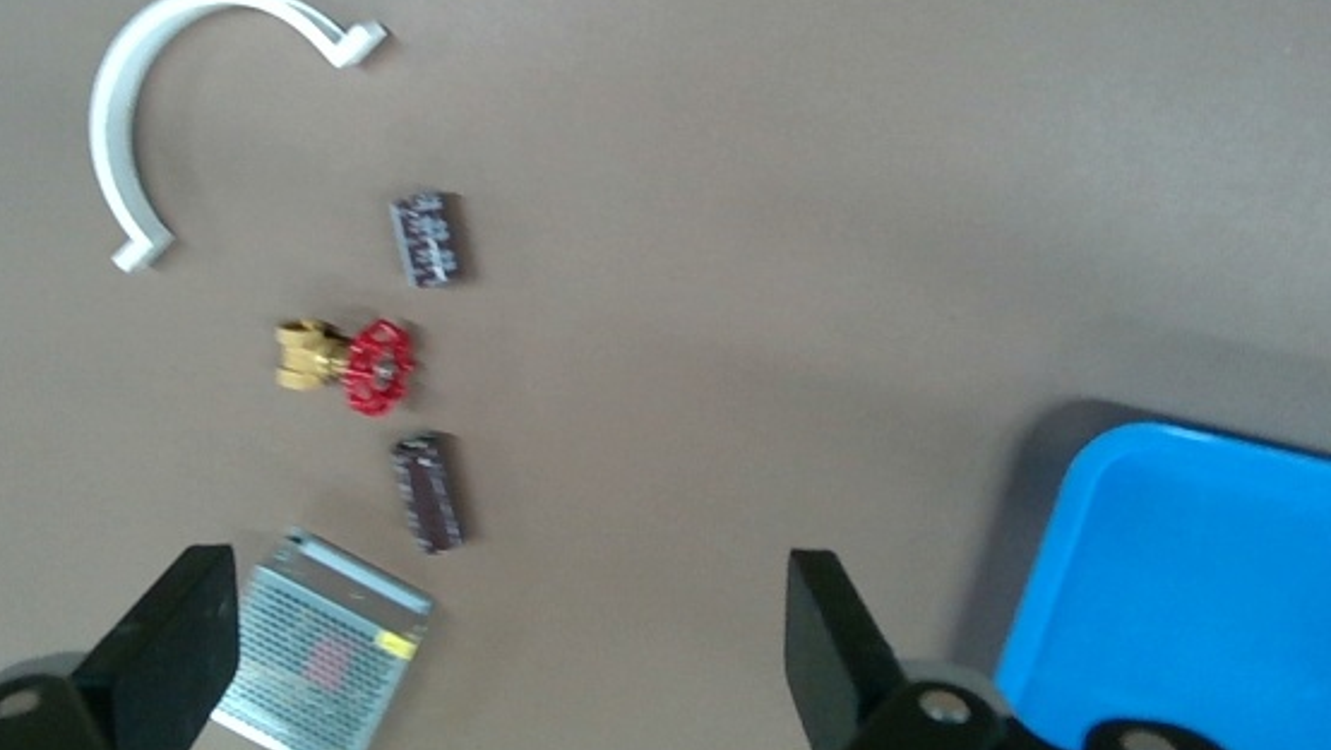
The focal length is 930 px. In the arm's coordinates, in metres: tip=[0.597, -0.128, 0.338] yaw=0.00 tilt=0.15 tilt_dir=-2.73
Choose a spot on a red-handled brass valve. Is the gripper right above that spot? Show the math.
Red-handled brass valve: pixel (351, 364)
Where the gripper would land: (637, 269)
Gap right in the picture ≈ -0.146 m
Gap up in the picture ≈ -0.043 m
Picture right, in the arm's axes = (cos(yaw), sin(yaw)) = (cos(0.00), sin(0.00)) = (1.000, 0.000)
Picture up, in the arm's axes = (-sin(yaw), cos(yaw)) = (0.000, 1.000)
Move = gap right * picture right + gap up * picture up = -0.146 * (1.000, 0.000) + (-0.043) * (0.000, 1.000) = (-0.146, -0.043) m
Goal = tip + move = (0.597, -0.128) + (-0.146, -0.043) = (0.451, -0.171) m
Length of the move = sqrt((-0.146)^2 + (-0.043)^2) = 0.152 m
Lined up (within 0.02 m)? 0.152 >= 0.02, so no
